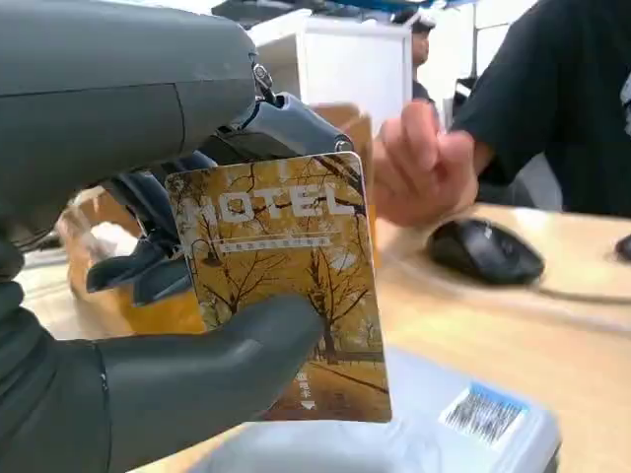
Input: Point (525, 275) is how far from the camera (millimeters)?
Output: Approx. 361 millimetres.
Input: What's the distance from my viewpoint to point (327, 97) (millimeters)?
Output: Approx. 574 millimetres.
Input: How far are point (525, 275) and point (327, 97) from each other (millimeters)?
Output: Approx. 350 millimetres.
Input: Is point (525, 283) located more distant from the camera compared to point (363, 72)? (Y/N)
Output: N.
